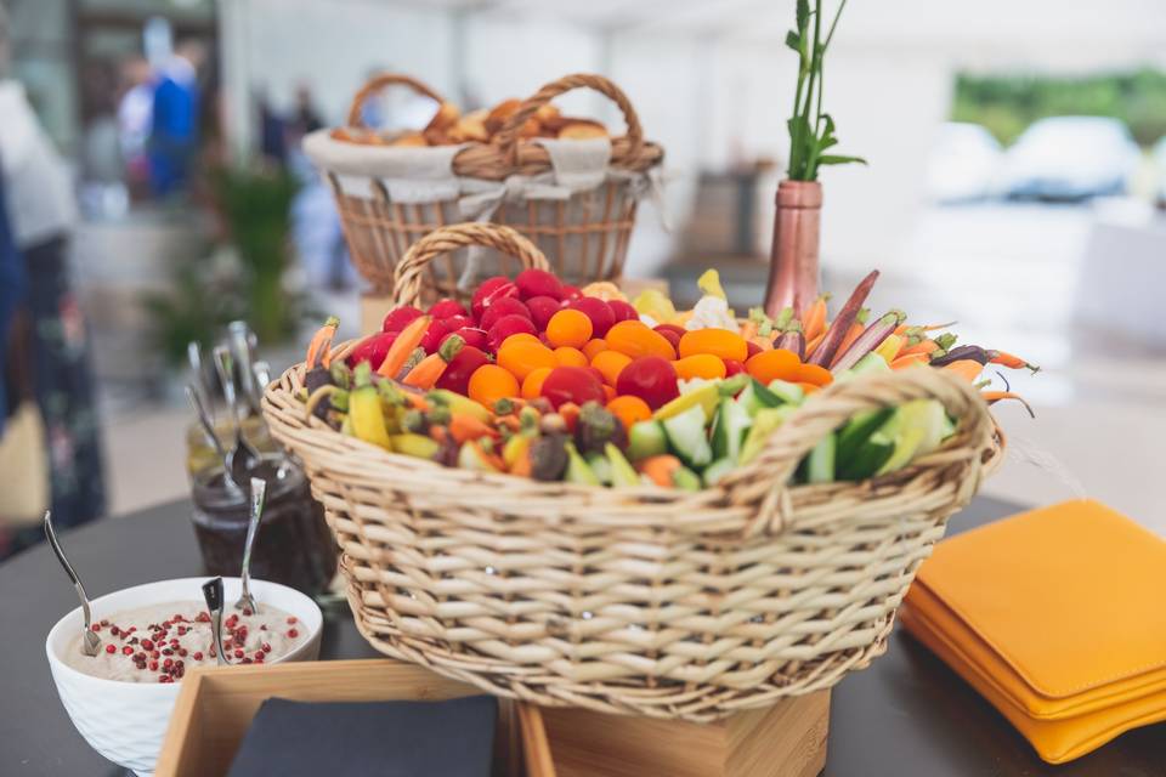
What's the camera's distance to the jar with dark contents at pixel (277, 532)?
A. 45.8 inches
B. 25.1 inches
A
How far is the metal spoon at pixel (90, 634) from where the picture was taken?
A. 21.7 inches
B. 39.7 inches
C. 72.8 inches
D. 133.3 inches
B
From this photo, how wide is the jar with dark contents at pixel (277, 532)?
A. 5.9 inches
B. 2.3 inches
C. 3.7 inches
C
